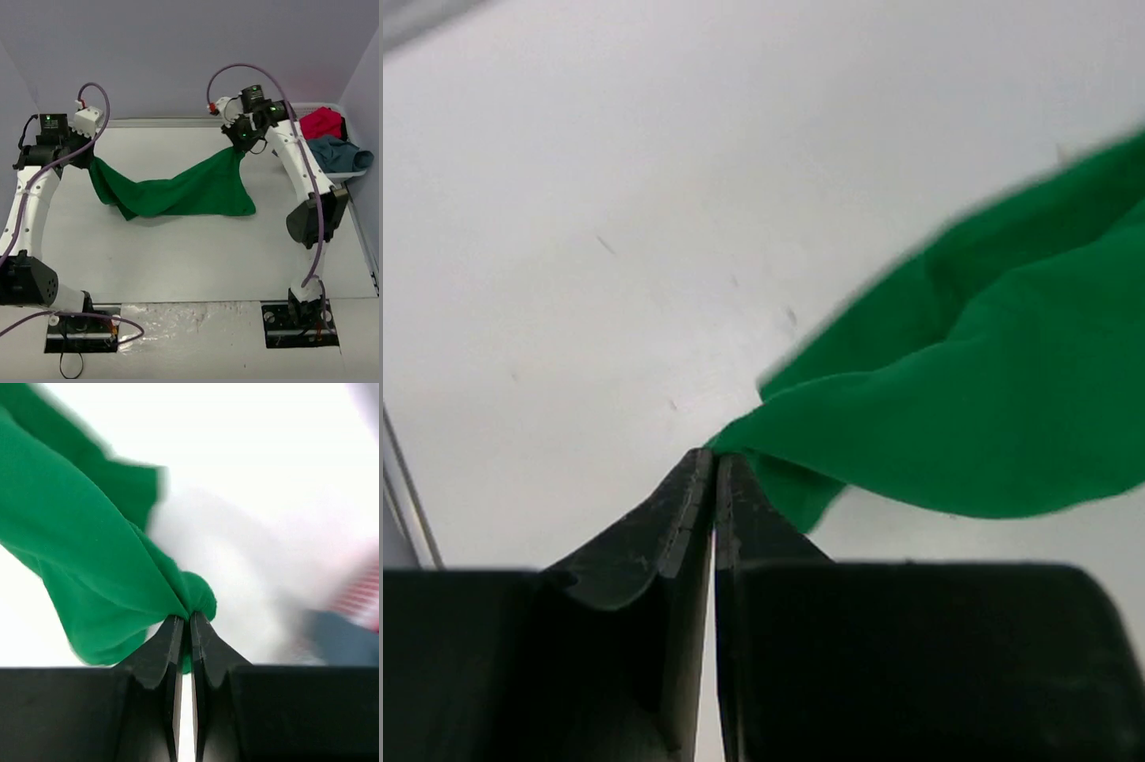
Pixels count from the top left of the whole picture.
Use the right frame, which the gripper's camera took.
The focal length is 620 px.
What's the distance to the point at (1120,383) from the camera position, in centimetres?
Around 29.8 centimetres.
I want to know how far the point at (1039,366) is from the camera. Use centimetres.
Around 29.1 centimetres.
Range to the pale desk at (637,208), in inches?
Around 15.7 inches.
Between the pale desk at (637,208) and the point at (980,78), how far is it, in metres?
Around 0.225 metres.
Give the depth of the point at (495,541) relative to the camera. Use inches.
Around 16.1 inches.
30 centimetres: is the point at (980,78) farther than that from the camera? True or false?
True.
